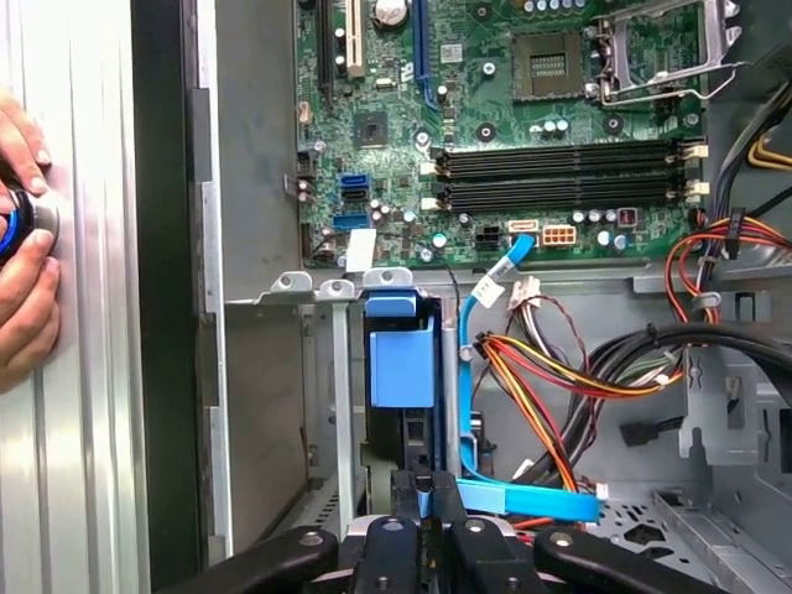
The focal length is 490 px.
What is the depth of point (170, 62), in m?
0.161
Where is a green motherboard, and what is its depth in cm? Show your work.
Pixel: (441, 136)
Opposite edges: (298, 133), (702, 133)
Size in pixels = 702 - 298 = 404 px
Real size ~ 24.6 cm
Distance from the camera = focal length * real size / size in pixels = 490 * 24.6 / 404 = 29.8 cm
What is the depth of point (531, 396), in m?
0.246
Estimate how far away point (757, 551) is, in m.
0.241
